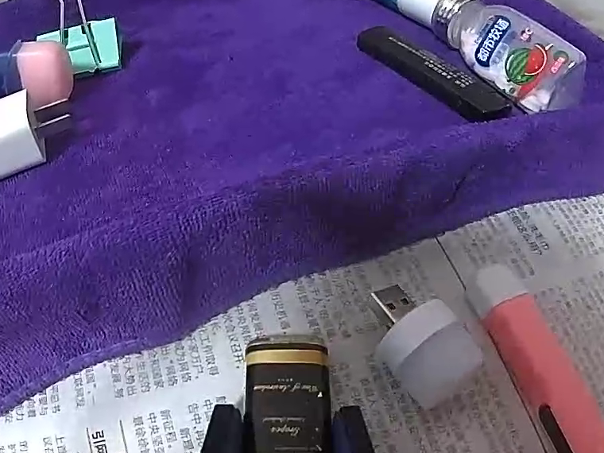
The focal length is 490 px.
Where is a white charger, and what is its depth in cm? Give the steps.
Pixel: (427, 347)
Edge pixels: (388, 367), (450, 309)
Span in pixels = sqrt((450 - 388)^2 + (367 - 309)^2) = 85 px
True span: about 2.2 cm
Distance = focal length * true span / span in pixels = 490 * 2.2 / 85 = 12.7 cm
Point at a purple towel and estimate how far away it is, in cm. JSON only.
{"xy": [250, 153], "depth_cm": 17.6}
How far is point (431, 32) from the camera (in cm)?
22.9
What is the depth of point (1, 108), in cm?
15.6
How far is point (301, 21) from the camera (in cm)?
23.4
